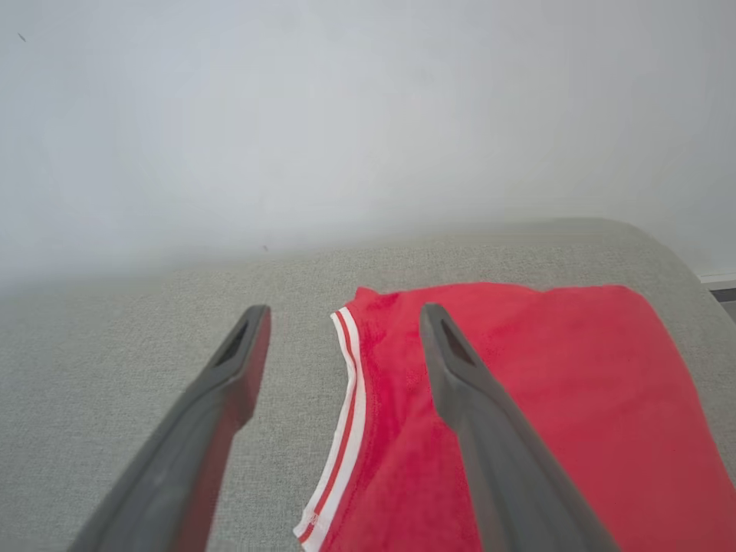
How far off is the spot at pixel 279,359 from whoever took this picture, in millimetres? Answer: Around 305 mm.
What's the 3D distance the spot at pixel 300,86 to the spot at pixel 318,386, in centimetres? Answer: Around 31.0 cm.
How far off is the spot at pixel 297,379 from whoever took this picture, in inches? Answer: Around 11.4 in.
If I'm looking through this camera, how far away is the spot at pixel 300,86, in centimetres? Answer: Around 39.6 cm.
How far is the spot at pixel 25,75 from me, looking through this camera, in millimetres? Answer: Around 387 mm.
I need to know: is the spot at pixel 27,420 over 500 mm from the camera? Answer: No.
